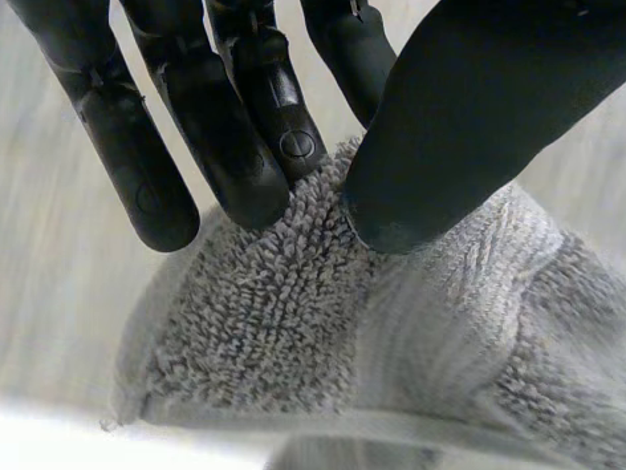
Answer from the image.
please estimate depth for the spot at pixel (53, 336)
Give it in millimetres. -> The spot at pixel (53, 336) sits about 583 millimetres away.
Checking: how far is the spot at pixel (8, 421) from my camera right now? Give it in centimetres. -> Looks like 53.7 centimetres.
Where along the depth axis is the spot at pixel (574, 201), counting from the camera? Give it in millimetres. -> About 617 millimetres from the camera.
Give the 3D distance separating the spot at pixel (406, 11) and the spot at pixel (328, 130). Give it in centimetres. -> roughly 16.4 centimetres
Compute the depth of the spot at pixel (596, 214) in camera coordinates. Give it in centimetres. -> 62.1 centimetres.
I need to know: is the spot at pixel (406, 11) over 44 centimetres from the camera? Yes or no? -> Yes
